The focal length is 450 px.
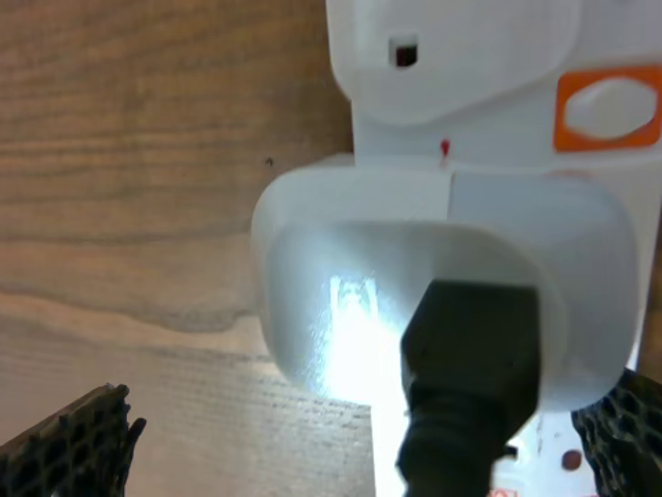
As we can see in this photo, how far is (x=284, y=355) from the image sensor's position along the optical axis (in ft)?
0.300

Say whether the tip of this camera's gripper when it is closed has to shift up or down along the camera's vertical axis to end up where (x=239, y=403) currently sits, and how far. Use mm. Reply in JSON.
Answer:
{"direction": "down", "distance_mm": 28}

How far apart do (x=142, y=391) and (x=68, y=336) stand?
43 mm

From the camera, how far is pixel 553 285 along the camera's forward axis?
0.067m

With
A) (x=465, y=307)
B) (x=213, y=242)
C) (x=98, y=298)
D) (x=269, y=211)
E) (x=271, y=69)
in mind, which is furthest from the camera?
(x=98, y=298)

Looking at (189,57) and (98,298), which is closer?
(189,57)

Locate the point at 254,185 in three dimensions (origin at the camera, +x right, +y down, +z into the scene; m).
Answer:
(-0.025, -0.020, 0.145)

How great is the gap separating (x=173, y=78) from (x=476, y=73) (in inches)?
3.86

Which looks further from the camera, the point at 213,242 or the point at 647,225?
the point at 213,242

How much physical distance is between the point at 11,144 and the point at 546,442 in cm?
21.1

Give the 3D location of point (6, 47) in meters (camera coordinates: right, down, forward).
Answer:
(-0.117, -0.072, 0.160)

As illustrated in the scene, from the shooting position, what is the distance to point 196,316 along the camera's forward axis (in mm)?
172

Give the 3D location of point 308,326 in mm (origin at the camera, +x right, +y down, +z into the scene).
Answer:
(-4, 15, 84)

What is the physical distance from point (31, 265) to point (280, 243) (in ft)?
0.545

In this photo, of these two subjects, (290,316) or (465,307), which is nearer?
(465,307)

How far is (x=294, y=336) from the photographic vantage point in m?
0.087

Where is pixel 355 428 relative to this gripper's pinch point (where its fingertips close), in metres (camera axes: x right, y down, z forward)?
(0.009, 0.032, 0.071)

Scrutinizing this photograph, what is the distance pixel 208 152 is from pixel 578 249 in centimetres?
11.6

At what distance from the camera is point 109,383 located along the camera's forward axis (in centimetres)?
20.3

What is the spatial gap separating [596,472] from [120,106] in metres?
0.167

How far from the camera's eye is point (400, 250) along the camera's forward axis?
73 mm

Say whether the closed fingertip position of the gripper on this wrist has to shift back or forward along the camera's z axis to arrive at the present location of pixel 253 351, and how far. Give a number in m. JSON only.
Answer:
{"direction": "forward", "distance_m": 0.074}

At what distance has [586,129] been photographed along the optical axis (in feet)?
0.289

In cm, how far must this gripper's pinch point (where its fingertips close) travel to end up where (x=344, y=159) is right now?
7.0

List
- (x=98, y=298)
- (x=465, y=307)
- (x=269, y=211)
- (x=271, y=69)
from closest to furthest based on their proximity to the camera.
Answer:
(x=465, y=307)
(x=269, y=211)
(x=271, y=69)
(x=98, y=298)

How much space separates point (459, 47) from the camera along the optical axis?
0.087 meters

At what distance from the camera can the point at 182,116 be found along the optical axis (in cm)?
14.6
